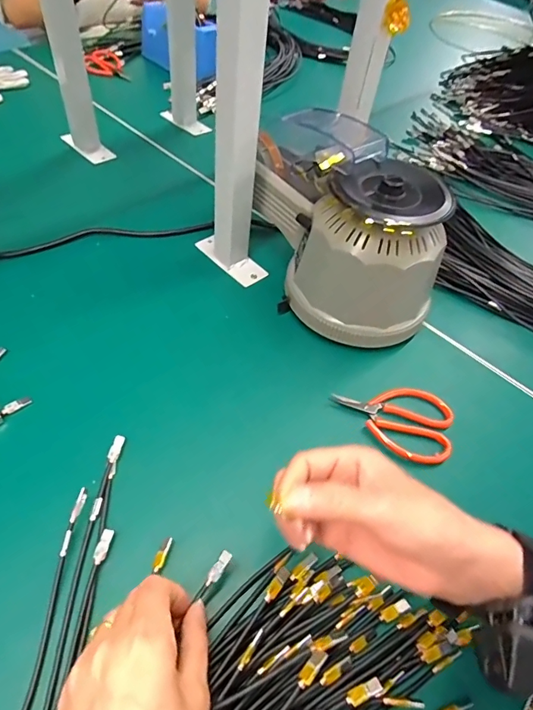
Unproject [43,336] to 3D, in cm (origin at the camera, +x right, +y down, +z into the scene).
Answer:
(-22.8, -1.8, 43.8)

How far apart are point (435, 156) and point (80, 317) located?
656mm

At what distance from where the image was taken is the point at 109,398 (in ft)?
1.388

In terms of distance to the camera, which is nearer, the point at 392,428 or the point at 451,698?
the point at 451,698

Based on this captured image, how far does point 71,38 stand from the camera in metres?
0.554

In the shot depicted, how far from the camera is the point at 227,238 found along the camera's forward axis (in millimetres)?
494

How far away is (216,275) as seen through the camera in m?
0.518

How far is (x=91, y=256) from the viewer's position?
0.515 metres

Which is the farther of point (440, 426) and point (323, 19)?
point (323, 19)

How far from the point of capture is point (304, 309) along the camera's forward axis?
458mm

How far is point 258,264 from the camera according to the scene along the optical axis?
535mm

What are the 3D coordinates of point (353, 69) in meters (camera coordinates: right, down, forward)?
(0.098, -0.324, 0.488)

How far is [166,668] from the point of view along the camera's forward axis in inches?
8.44

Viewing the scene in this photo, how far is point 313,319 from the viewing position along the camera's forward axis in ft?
1.490

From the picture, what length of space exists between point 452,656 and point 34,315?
47.6cm

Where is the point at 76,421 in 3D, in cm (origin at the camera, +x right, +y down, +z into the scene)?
(-18.2, 6.4, 41.1)

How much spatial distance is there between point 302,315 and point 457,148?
0.544 m

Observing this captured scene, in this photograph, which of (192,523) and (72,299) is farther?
(72,299)

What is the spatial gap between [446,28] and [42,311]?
163.6cm

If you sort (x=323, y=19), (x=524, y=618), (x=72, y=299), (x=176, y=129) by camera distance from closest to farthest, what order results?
1. (x=524, y=618)
2. (x=72, y=299)
3. (x=176, y=129)
4. (x=323, y=19)

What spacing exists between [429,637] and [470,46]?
161.6 cm

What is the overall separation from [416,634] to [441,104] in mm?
1026

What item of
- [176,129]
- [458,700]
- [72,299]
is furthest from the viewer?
[176,129]
